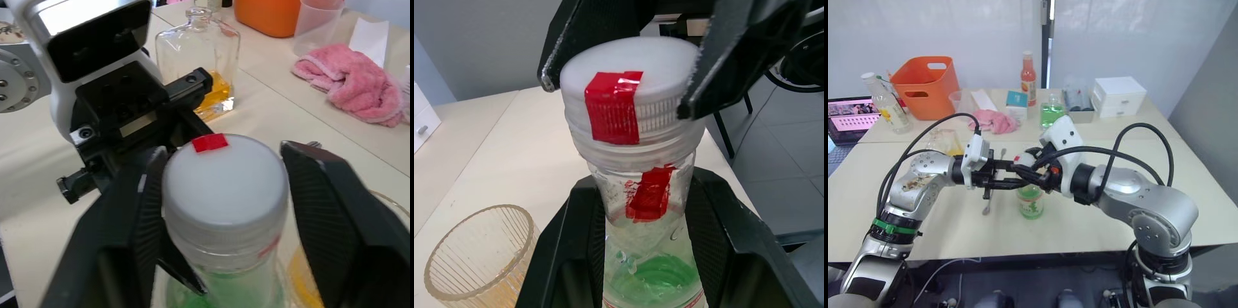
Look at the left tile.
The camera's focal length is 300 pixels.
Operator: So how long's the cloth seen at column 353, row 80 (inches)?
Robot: The true length of the cloth seen at column 353, row 80, not its pixel size, is 6.5 in.
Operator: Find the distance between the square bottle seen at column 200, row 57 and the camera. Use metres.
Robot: The square bottle seen at column 200, row 57 sits 0.343 m from the camera.
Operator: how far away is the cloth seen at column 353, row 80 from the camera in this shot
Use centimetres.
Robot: The cloth seen at column 353, row 80 appears at a camera distance of 40.1 cm.
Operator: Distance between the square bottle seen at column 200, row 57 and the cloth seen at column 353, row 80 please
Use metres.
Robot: As the crow flies, the square bottle seen at column 200, row 57 to the cloth seen at column 353, row 80 is 0.214 m.
